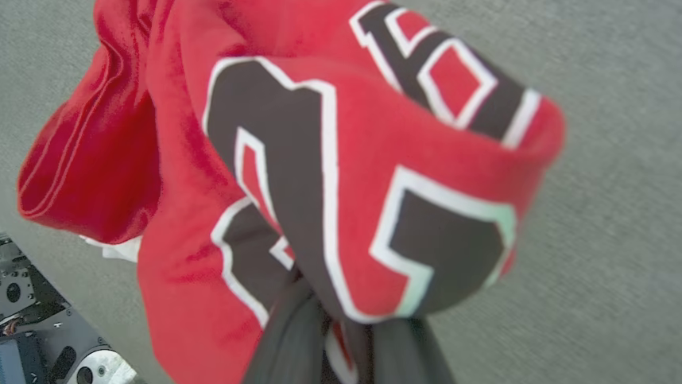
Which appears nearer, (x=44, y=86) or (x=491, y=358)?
(x=491, y=358)

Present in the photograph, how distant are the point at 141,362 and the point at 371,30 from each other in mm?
224

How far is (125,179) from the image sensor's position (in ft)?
0.56

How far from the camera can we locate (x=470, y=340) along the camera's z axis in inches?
6.66

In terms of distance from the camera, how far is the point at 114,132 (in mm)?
161

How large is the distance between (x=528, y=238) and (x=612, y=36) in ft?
0.31

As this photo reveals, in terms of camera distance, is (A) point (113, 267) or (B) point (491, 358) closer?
(B) point (491, 358)

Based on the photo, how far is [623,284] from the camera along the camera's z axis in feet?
0.52

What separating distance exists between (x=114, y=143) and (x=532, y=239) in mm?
181

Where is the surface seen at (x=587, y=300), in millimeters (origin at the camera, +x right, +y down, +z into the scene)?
(103, 45, 160)

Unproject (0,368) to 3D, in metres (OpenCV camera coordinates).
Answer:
(-0.428, 0.222, 0.468)

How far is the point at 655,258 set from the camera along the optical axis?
155 mm

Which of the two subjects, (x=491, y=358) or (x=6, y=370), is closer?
(x=491, y=358)

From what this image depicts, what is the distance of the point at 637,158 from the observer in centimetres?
16.0

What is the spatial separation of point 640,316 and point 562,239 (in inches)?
1.69

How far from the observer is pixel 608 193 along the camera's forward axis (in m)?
0.16

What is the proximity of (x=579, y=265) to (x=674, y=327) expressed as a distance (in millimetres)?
44

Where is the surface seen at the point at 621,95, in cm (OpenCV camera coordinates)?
(11.9, -4.1, 16.3)

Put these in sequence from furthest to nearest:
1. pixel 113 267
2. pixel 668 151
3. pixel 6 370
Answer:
pixel 6 370
pixel 113 267
pixel 668 151

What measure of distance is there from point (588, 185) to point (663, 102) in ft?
0.15

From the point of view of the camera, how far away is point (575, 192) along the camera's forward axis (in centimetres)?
16.3

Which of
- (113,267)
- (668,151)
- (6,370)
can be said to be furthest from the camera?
(6,370)

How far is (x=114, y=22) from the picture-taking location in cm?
15.8
